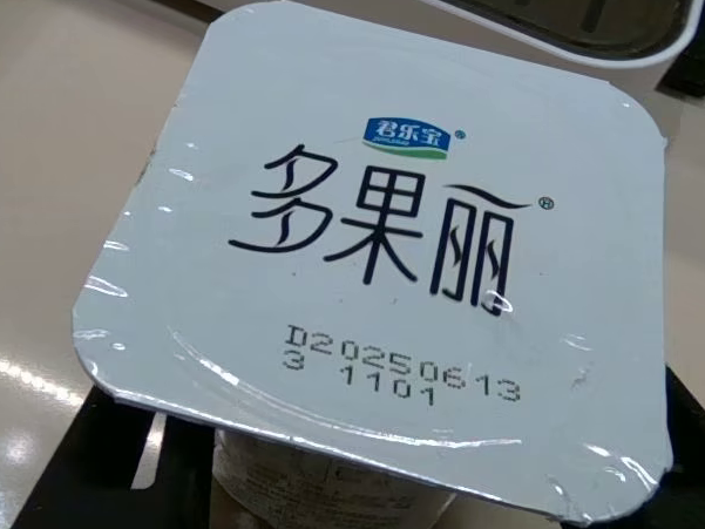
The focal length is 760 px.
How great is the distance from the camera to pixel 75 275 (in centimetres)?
15.2

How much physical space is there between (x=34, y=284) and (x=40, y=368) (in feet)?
0.061

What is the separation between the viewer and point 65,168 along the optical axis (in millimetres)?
165

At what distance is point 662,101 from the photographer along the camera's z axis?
0.203 m

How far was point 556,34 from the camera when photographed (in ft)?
0.551

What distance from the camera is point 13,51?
17.9cm

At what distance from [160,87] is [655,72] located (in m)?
0.111

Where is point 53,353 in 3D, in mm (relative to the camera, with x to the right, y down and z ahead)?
(-58, 17, 143)

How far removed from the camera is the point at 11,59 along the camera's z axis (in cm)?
17.8

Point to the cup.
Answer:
(377, 224)

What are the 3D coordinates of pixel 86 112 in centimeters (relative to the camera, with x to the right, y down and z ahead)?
(-6.1, -3.5, 17.3)

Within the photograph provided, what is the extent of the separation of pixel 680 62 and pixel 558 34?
0.156 feet

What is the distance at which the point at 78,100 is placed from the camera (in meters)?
0.174

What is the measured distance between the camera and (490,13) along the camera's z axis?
16.8 centimetres
